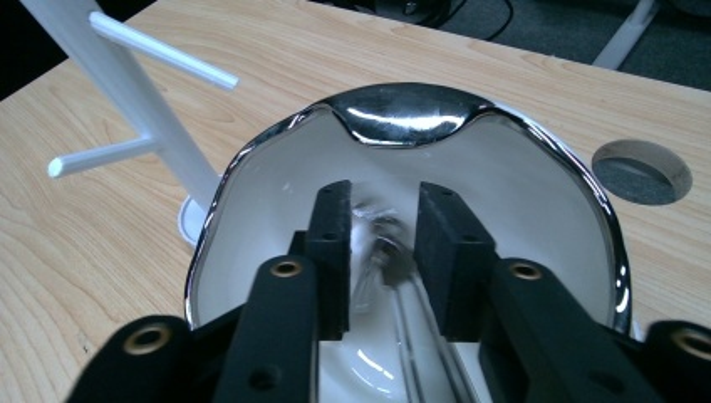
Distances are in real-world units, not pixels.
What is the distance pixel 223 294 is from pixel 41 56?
66.4 cm

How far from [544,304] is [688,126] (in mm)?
248

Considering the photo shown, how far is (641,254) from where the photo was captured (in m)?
0.186

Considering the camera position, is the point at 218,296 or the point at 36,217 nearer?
the point at 218,296

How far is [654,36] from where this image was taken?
1203 mm

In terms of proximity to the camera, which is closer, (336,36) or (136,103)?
(136,103)

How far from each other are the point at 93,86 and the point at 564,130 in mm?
434

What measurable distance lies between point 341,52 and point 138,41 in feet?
0.727

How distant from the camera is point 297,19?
376 mm

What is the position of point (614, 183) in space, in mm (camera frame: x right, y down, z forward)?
(158, -10, 220)

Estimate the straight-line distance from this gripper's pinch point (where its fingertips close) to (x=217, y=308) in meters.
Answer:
0.065

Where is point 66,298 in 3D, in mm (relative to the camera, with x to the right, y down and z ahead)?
(-184, 62, 231)

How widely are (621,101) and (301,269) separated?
0.271m

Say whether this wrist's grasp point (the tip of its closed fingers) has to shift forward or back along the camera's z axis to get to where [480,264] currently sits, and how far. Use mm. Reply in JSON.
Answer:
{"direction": "back", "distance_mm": 37}

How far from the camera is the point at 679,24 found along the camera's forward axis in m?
1.212

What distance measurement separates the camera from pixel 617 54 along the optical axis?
45.01 inches

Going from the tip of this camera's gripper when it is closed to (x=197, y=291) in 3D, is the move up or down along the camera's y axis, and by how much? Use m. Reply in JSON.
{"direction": "down", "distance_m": 0.023}

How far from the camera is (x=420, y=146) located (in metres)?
0.105

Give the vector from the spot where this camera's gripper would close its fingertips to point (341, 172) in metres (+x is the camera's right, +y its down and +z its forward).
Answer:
(-0.014, -0.017, 0.025)

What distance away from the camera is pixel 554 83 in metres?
0.265

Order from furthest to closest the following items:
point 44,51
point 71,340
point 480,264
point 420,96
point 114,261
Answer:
point 44,51 → point 114,261 → point 71,340 → point 420,96 → point 480,264

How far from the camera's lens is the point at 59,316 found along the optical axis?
0.734ft

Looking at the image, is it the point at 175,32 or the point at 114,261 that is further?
the point at 175,32

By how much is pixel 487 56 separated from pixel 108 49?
261 mm

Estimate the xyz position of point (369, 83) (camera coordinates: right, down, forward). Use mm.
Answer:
(12, -97, 300)

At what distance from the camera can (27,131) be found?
1.131 ft

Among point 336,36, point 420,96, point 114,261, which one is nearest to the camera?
point 420,96
